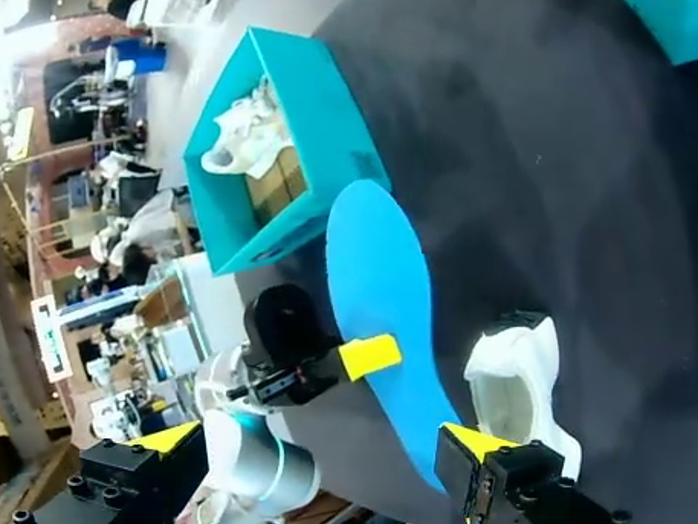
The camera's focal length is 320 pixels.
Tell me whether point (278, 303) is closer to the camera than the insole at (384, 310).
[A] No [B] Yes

A

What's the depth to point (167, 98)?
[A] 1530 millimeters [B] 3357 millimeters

B

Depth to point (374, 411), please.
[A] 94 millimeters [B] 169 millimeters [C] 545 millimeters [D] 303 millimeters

C

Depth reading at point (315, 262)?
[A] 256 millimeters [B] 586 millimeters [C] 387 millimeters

B

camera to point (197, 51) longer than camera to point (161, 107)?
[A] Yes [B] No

B

